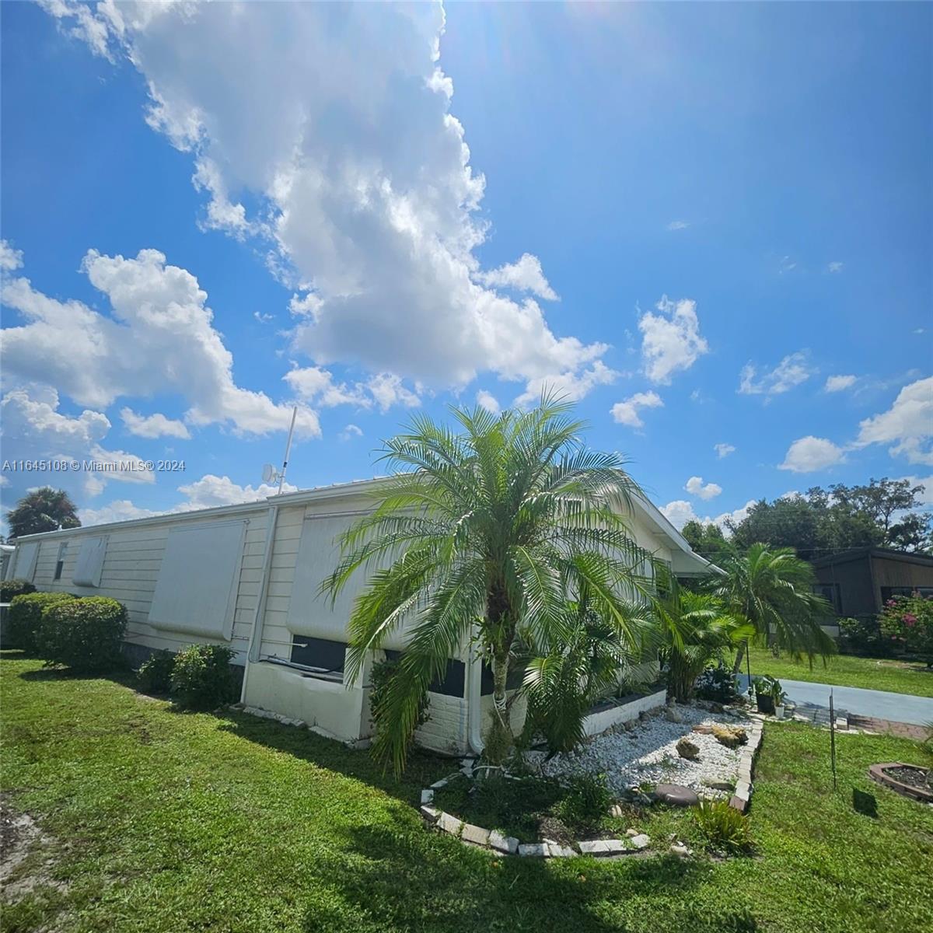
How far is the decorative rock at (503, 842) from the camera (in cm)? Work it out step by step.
Edge pixels: (488, 838), (518, 849)
Real span: about 26.1 cm
Span in the image = sqrt((518 - 488)^2 + (849 - 838)^2) = 32 px
Focal length: about 470 px
Distance = focal length * real span / span in the image = 470 * 26.1 / 32 = 383.3 cm
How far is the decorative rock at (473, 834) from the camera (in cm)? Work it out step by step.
Edge pixels: (461, 831), (489, 840)
Real span: about 25.4 cm
Span in the image = sqrt((489 - 461)^2 + (840 - 831)^2) = 29 px
Distance = focal length * real span / span in the image = 470 * 25.4 / 29 = 411.7 cm
